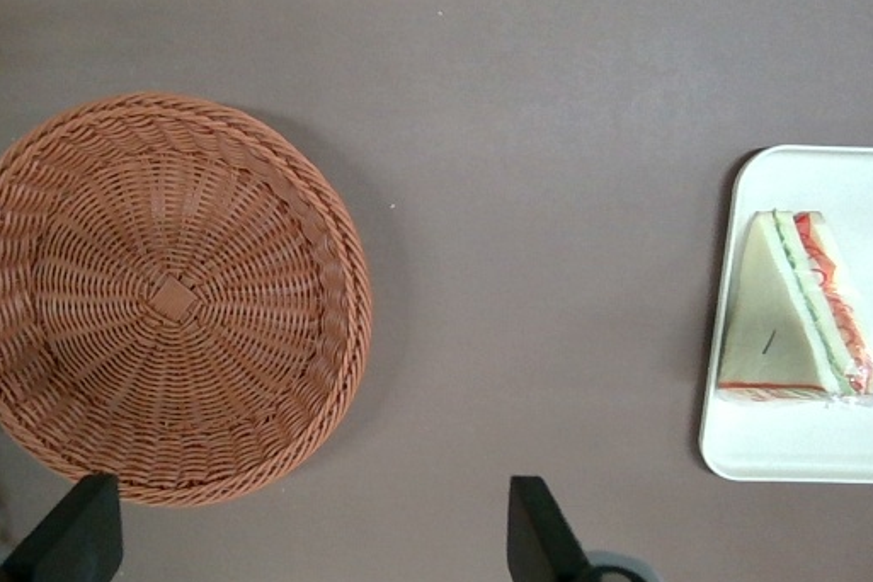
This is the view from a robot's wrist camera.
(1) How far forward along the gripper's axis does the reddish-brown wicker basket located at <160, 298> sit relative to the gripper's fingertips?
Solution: 33.4 cm
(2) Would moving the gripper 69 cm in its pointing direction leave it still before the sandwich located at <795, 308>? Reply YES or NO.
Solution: NO
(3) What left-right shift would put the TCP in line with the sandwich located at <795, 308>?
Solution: 29.9 cm right
